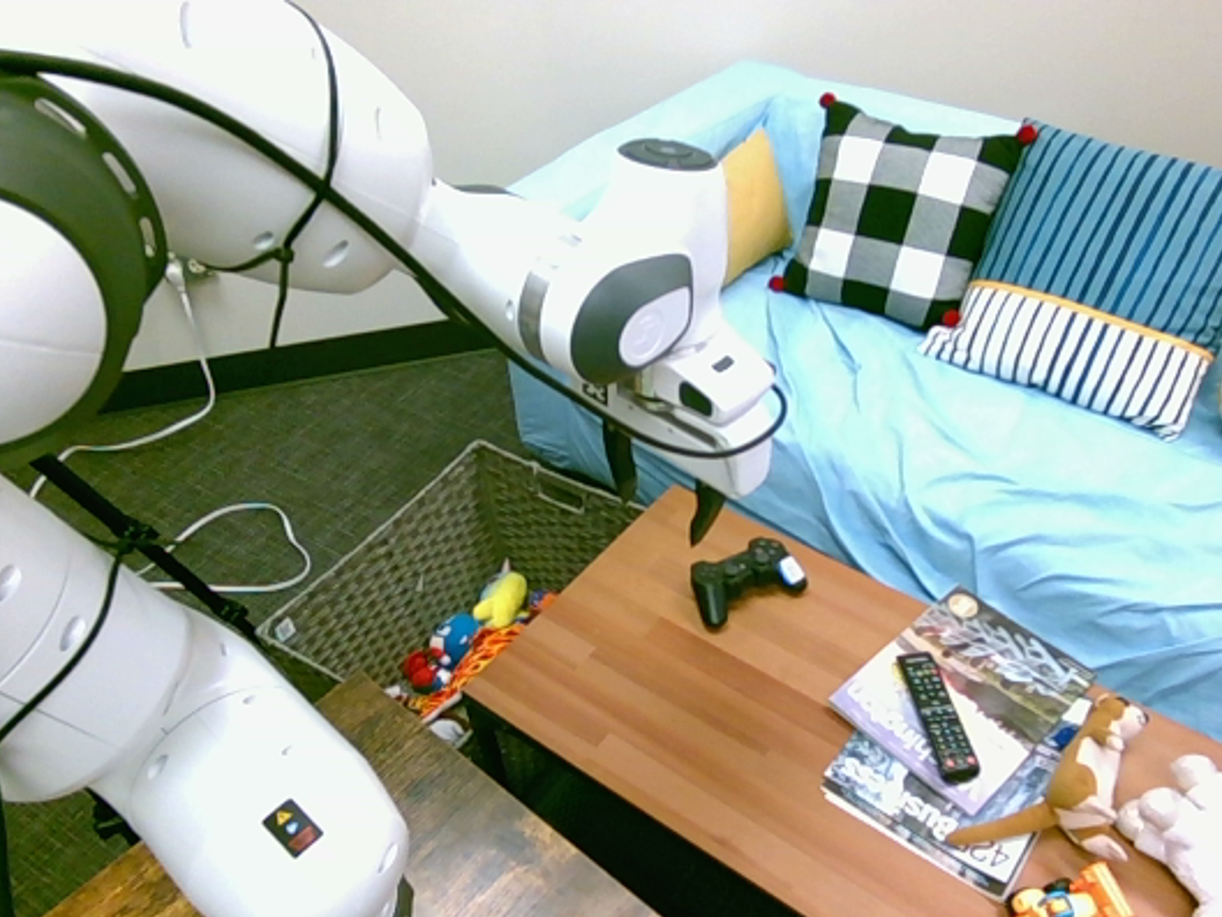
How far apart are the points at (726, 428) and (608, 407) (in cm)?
14.3
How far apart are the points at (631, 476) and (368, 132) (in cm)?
51.2
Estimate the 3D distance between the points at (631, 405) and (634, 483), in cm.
11.6
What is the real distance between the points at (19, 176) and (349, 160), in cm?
14.4
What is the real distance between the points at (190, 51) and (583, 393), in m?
0.506
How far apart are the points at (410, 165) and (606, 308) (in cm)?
19.6
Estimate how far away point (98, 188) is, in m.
0.264
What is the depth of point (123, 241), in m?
0.272
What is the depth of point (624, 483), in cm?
85.3
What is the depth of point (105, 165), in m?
0.275
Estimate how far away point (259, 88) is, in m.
0.329
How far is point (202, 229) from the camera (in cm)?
35.1
